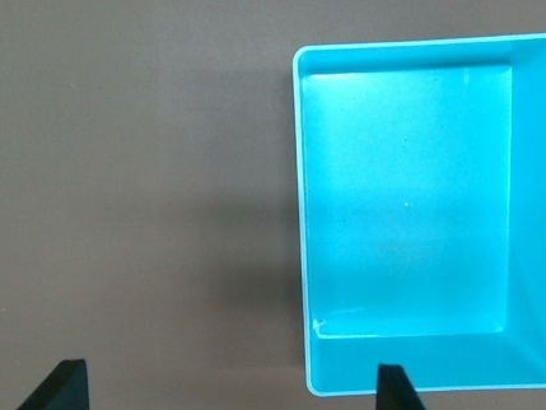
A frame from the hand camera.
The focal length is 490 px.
camera-to-spot at [341, 96] distance ... 0.516 m
the spot at [295, 60] ↔ the spot at [341, 96] distance ... 0.113 m
the spot at [481, 19] distance from the spot at [302, 378] ... 0.434 m
the spot at [528, 121] observed depth ... 0.485 m
